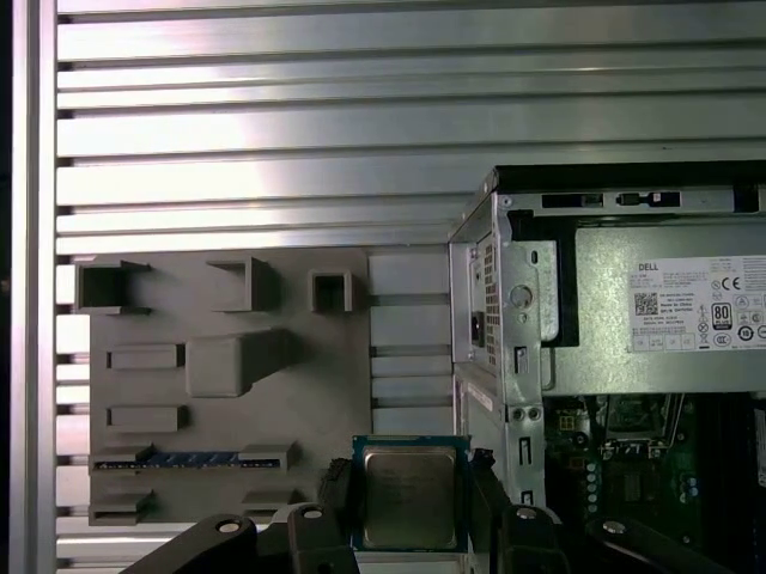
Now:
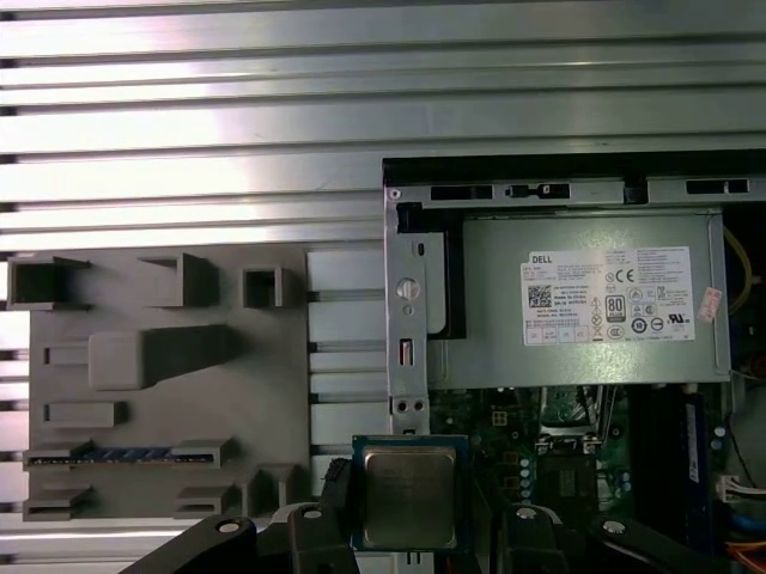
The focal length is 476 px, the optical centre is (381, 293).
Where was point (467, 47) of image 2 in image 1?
[527, 51]
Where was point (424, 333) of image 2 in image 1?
[538, 340]
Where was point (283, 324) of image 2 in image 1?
[346, 329]
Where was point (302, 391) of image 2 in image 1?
[365, 396]
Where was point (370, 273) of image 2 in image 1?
[432, 277]
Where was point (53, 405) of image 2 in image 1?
[115, 410]
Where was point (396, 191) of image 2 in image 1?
[508, 199]
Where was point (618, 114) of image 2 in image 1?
[678, 118]
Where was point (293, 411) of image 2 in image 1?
[356, 416]
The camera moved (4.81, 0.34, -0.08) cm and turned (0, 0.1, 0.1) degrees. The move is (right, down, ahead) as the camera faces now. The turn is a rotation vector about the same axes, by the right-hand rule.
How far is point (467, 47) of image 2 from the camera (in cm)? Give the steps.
In image 1: (527, 51)
Lens distortion: small
Corrected for the turn = (527, 51) rotated by (0, -0.1, -0.1) degrees = (526, 51)
Shift in x = 526 - 467 = 59 px
Pixels from centre = 526 - 381 = 145 px
Depth = (focal length · move right - pixels from centre · move ahead) / shift = (476 · 4.81 - 145 · (-0.08)) / 59 = (2289.56 - (-11.6)) / 59 = 2301.16 / 59 = 39.0 cm
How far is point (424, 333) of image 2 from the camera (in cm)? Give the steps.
In image 1: (538, 340)
Lens distortion: small
Corrected for the turn = (538, 340) rotated by (0, -0.1, -0.1) degrees = (537, 340)
Shift in x = 537 - 424 = 113 px
Pixels from centre = 537 - 381 = 156 px
Depth = (focal length · move right - pixels from centre · move ahead) / shift = (476 · 4.81 - 156 · (-0.08)) / 113 = (2289.56 - (-12.48)) / 113 = 2302.04 / 113 = 20.4 cm
